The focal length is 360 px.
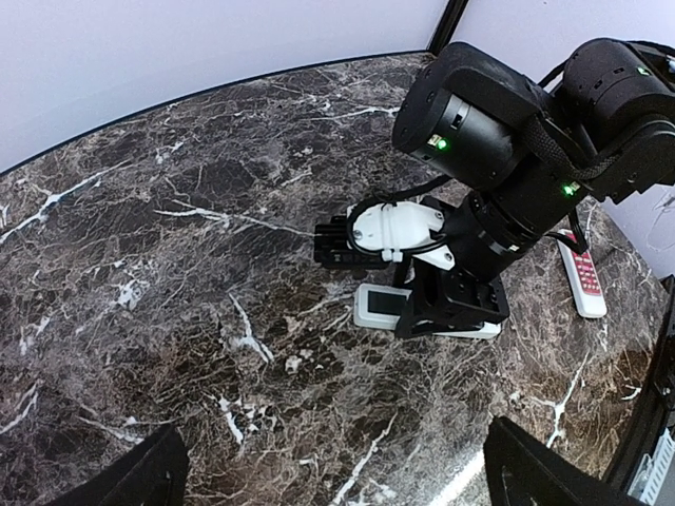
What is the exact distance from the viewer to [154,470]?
0.237 ft

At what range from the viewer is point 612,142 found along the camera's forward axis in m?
0.14

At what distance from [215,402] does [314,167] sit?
0.914 ft

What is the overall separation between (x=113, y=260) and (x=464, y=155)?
30.9 centimetres

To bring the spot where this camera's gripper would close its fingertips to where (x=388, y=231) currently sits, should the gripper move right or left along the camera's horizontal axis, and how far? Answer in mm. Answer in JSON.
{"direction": "right", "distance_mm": 38}

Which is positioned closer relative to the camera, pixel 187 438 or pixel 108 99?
pixel 187 438

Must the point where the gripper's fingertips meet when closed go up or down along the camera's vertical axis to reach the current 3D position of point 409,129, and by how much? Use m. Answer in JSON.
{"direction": "up", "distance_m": 0.120}

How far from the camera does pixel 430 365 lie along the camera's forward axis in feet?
1.04

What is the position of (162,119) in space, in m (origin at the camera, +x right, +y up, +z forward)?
(-0.213, 0.174, 0.412)

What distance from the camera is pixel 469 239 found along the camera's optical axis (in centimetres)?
22.7

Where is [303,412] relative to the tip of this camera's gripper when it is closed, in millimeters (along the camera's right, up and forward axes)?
(-23, -73, 181)

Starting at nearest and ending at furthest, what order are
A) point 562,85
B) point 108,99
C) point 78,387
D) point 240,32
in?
point 562,85, point 78,387, point 108,99, point 240,32

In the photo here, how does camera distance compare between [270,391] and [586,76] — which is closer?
[586,76]

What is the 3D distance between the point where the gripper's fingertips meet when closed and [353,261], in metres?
0.16

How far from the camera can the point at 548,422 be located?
0.30 m

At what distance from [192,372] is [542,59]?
2.596ft

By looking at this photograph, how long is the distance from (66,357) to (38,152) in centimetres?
30.2

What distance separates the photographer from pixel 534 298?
1.263 feet

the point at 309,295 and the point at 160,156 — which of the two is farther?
the point at 160,156

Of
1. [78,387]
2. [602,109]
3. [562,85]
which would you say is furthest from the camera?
[78,387]

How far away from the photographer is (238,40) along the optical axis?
0.45 m

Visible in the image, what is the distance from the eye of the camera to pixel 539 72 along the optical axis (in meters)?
0.59

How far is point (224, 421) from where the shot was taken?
25.6 centimetres

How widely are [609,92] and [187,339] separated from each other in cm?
33.7

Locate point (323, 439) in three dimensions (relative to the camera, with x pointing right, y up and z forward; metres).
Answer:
(-0.004, -0.147, 0.264)

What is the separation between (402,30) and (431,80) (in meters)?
0.60

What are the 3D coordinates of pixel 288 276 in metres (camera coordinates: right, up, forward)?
(-0.037, -0.021, 0.335)
